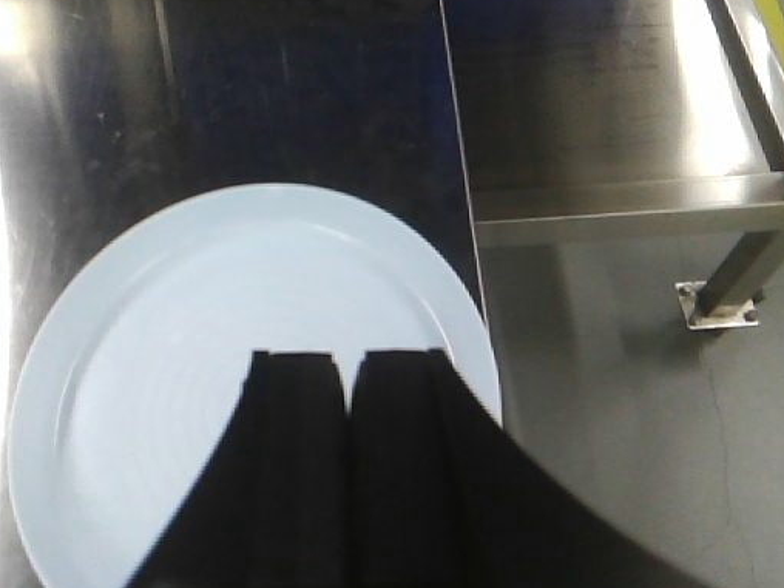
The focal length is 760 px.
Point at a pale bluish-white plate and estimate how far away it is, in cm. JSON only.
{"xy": [280, 269], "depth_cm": 33.5}
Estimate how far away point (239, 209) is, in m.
0.340
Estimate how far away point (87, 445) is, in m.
0.301
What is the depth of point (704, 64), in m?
0.925
